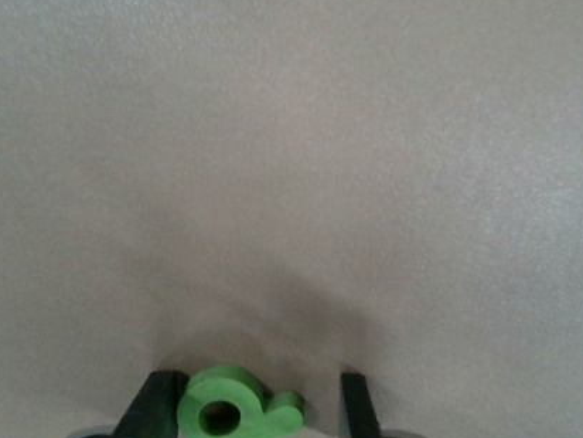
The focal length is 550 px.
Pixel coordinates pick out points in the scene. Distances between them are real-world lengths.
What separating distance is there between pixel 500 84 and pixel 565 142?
0.076ft

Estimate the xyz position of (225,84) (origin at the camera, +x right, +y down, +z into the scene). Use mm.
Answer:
(-17, -34, 140)

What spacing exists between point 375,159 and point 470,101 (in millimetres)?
28

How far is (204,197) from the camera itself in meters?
0.146

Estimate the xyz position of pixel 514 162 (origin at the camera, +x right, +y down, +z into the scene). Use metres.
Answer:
(0.058, -0.015, 0.143)

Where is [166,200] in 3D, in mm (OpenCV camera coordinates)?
(-33, -5, 146)

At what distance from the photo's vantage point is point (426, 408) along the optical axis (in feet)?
0.512

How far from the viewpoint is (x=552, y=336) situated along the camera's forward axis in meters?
0.151

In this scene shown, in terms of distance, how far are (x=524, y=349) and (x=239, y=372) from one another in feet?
0.260

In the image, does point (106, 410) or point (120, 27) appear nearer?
point (120, 27)

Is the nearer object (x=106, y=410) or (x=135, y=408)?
(x=135, y=408)

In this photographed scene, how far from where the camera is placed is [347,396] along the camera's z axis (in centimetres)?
14.6

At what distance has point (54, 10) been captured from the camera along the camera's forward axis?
5.40 inches

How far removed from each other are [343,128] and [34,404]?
0.387 feet

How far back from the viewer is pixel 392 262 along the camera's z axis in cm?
14.8

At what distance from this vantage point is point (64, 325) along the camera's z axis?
0.153 m

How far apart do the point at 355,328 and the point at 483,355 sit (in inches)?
1.44

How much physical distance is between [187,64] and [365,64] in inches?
1.78

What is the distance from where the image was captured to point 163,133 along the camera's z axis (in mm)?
143

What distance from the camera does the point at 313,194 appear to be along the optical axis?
145 millimetres
